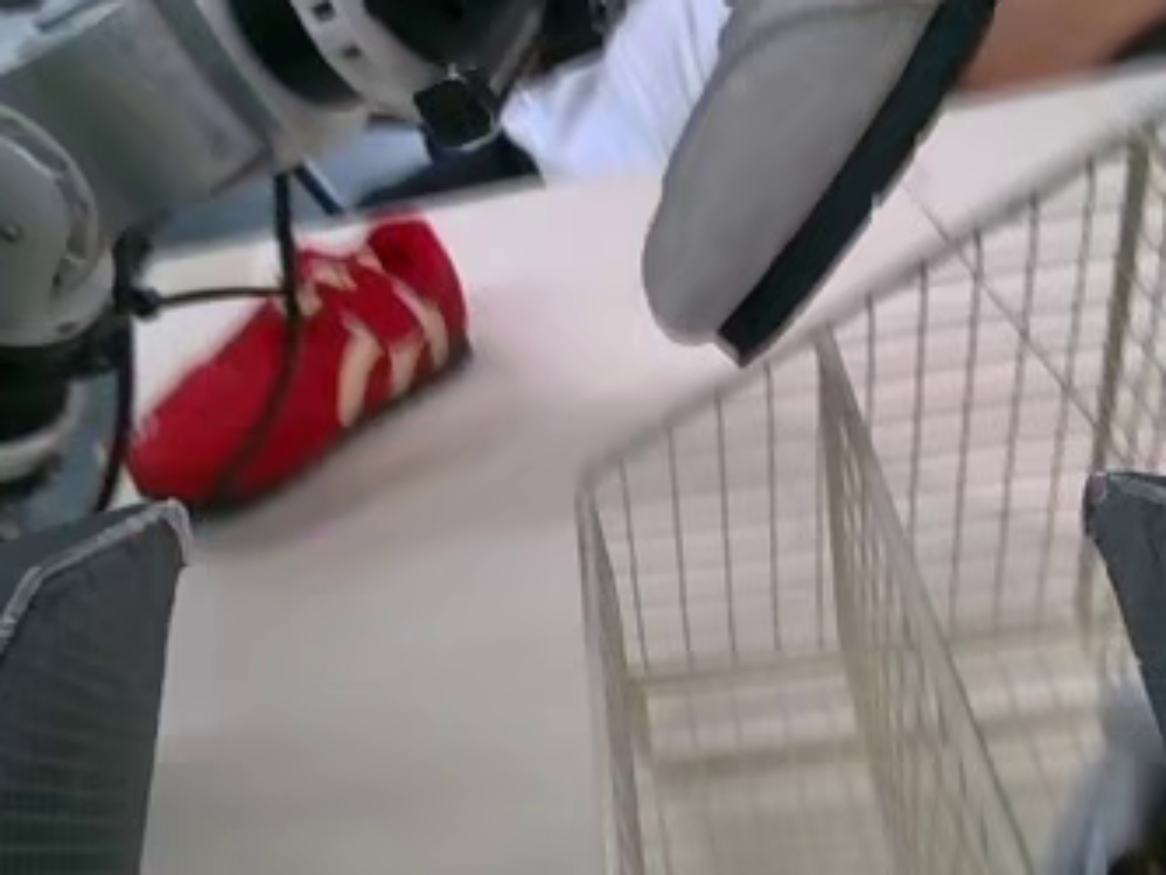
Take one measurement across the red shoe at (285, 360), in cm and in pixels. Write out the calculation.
True size: about 6.5 cm
Opposite edges: (253, 314), (341, 440)
Size in the image = sqrt((341 - 253)^2 + (440 - 314)^2) = 154 px
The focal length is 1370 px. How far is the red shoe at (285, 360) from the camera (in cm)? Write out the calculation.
Distance = focal length * true size / size in the image = 1370 * 6.5 / 154 = 57.8 cm
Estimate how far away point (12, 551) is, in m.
0.08
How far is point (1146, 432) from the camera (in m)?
0.35
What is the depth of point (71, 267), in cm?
32.1
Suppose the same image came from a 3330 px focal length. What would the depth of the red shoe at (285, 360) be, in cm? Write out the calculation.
Distance = focal length * true size / size in the image = 3330 * 6.5 / 154 = 140.6 cm
